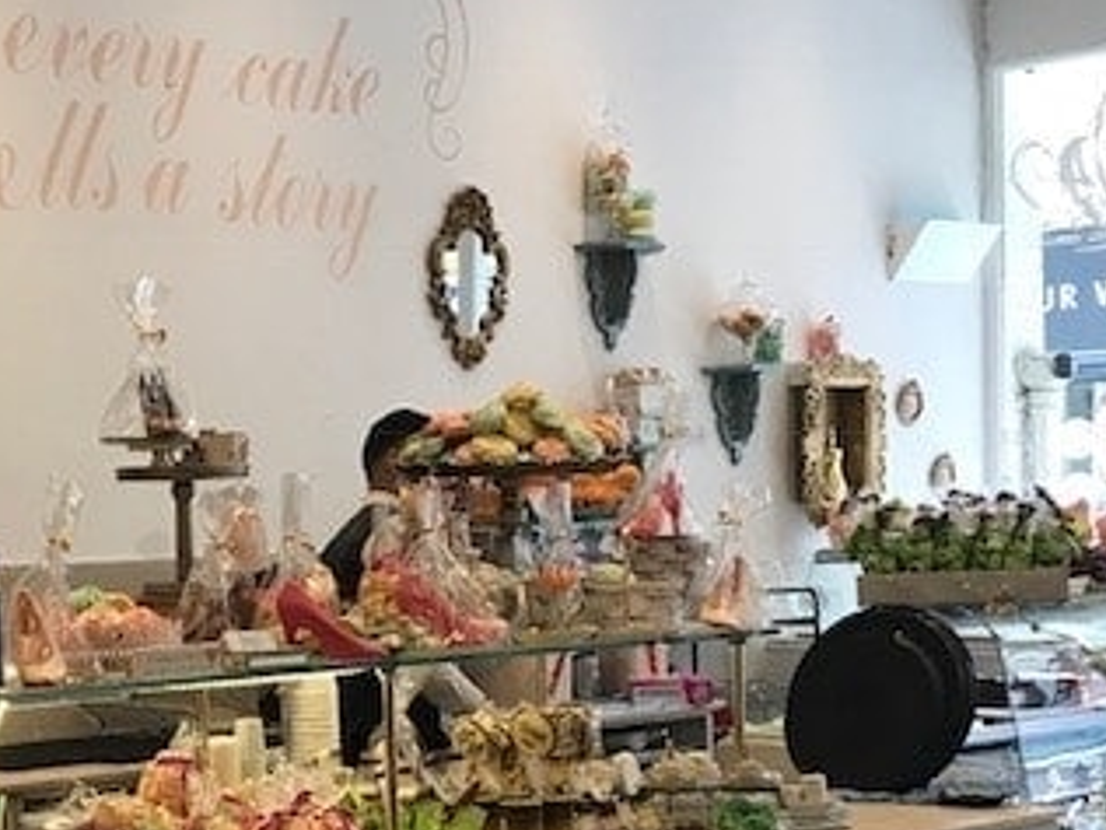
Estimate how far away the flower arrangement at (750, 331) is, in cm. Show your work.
Opposite edges: (724, 300), (780, 362)
Physical span ≈ 25.2 cm
Span in the image = √((780 - 724)² + (362 - 300)²) = 84 px
Focal length ≈ 2480 px
Distance from the camera = focal length · physical span / span in the image = 2480 · 25.2 / 84 = 744.0 cm
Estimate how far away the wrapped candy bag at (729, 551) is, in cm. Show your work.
Opposite edges: (736, 488), (735, 632)
Physical span ≈ 25.3 cm
Span in the image = √((736 - 735)² + (632 - 488)²) = 144 px
Distance from the camera = focal length · physical span / span in the image = 2480 · 25.3 / 144 = 435.7 cm
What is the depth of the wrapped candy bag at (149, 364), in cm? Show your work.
Opposite edges: (155, 278), (123, 448)
Physical span ≈ 27.1 cm
Span in the image = √((155 - 123)² + (448 - 278)²) = 173 px
Distance from the camera = focal length · physical span / span in the image = 2480 · 27.1 / 173 = 388.5 cm
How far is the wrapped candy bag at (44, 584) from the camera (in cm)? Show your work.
Opposite edges: (61, 480), (53, 685)
Physical span ≈ 28.8 cm
Span in the image = √((61 - 53)² + (685 - 480)²) = 205 px
Distance from the camera = focal length · physical span / span in the image = 2480 · 28.8 / 205 = 348.4 cm
